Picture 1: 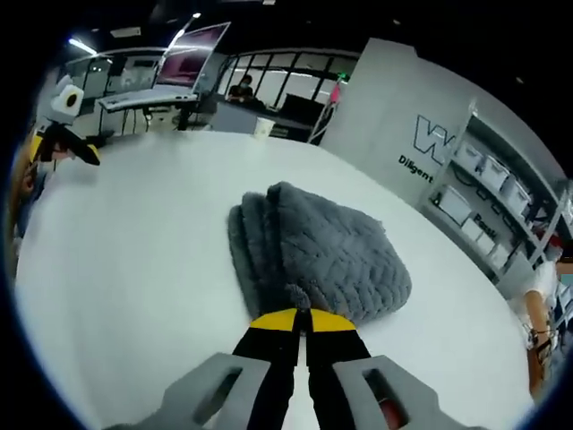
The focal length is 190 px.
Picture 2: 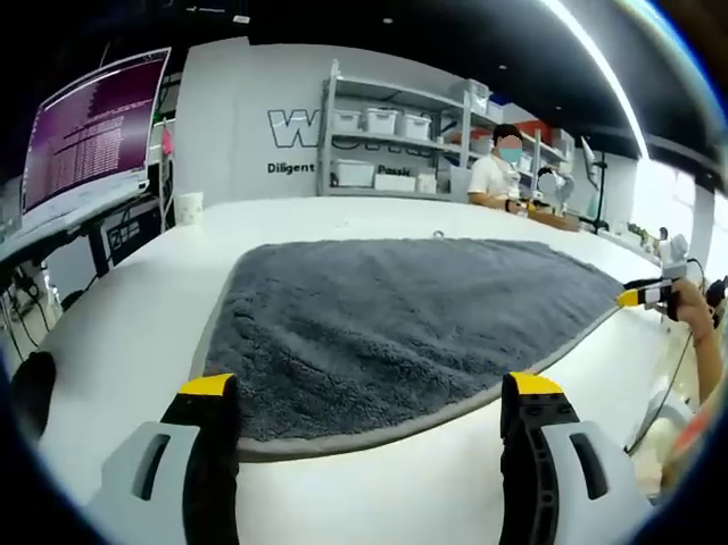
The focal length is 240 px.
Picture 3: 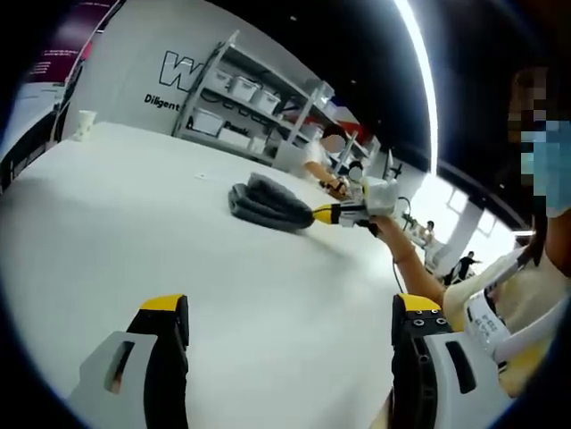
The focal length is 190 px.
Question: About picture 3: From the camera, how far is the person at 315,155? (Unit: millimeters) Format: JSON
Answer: {"estimate_mm": 1580}

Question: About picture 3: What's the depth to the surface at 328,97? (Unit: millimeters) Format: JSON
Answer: {"estimate_mm": 2787}

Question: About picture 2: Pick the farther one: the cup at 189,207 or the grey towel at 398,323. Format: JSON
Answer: {"estimate": "cup"}

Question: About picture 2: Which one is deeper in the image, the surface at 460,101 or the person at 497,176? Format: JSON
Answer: {"estimate": "surface at 460,101"}

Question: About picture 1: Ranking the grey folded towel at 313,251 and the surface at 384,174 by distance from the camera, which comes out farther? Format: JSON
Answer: {"estimate": "surface at 384,174"}

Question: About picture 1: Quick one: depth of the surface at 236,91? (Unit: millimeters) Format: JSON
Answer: {"estimate_mm": 2443}

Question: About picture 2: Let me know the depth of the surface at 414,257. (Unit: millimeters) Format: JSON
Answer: {"estimate_mm": 354}

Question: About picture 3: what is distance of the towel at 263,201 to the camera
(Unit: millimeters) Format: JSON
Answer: {"estimate_mm": 391}

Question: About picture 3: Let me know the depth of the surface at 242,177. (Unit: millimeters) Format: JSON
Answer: {"estimate_mm": 704}

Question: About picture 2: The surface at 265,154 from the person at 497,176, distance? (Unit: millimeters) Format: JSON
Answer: {"estimate_mm": 2272}

